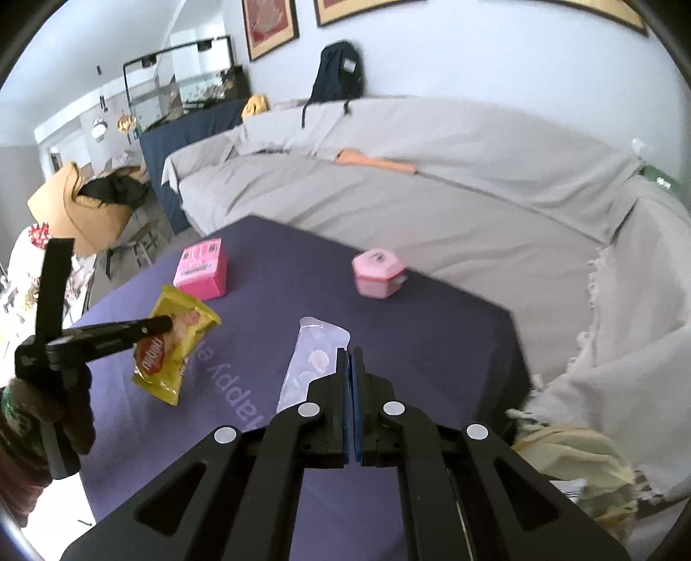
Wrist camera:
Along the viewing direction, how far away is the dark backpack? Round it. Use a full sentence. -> The range from the camera to the dark backpack is 96 centimetres.
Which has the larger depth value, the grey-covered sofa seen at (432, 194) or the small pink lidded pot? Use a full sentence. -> Of the grey-covered sofa and the small pink lidded pot, the camera is farther from the grey-covered sofa.
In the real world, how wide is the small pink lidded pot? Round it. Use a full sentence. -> A grasp on the small pink lidded pot requires a jaw opening of about 7 centimetres.
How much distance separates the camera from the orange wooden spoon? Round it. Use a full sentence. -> The photo places the orange wooden spoon at a depth of 94 centimetres.
